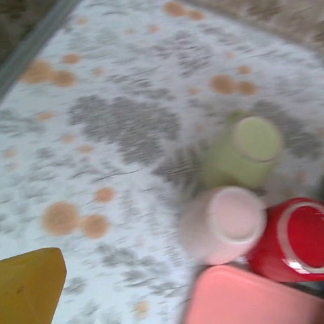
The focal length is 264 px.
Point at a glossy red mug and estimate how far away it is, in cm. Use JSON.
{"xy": [296, 239], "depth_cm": 25.7}
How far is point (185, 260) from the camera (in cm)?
31.1
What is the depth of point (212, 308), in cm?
29.1
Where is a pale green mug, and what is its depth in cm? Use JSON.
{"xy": [246, 152], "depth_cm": 26.4}
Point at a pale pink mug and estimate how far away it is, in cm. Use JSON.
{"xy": [223, 224], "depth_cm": 23.2}
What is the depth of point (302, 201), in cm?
27.4
